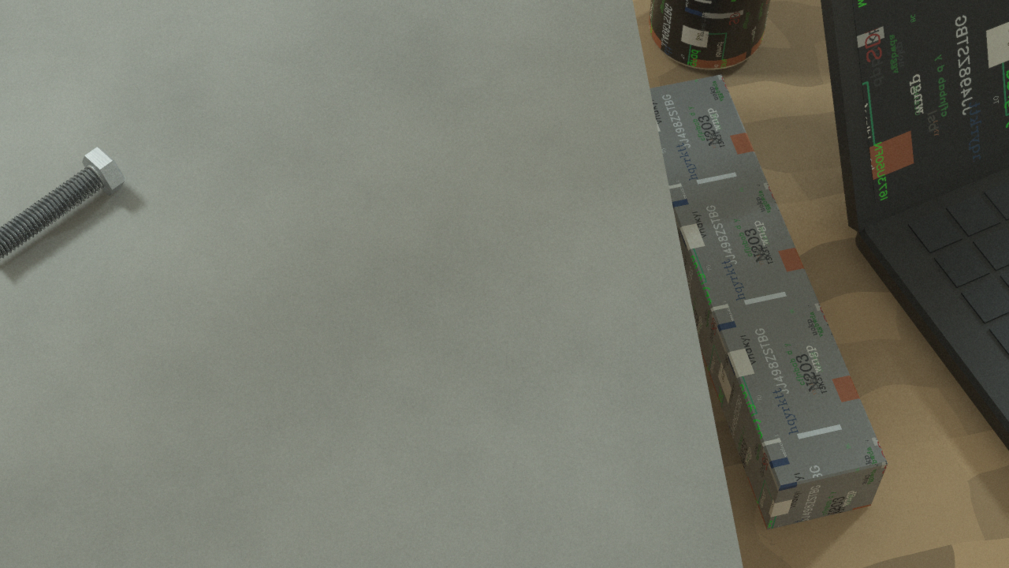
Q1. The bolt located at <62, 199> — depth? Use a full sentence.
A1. The bolt located at <62, 199> lies at roughly 0.455 metres from the camera.

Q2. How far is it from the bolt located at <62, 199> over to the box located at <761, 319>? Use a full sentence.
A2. The bolt located at <62, 199> and the box located at <761, 319> sit about 0.275 metres from each other.

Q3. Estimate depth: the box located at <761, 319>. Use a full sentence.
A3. The distance from the camera to the box located at <761, 319> is 0.611 metres.

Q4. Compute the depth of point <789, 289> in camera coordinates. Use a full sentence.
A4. The estimated depth of point <789, 289> from the camera is 0.618 metres.

